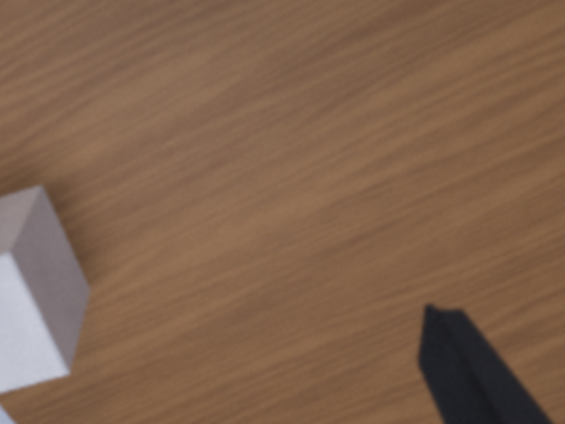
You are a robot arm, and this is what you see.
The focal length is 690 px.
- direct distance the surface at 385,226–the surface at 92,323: 11.7 centimetres
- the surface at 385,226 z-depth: 26.2 centimetres
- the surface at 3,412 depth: 28.6 centimetres
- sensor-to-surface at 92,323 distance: 26.9 centimetres
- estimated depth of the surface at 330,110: 23.8 centimetres
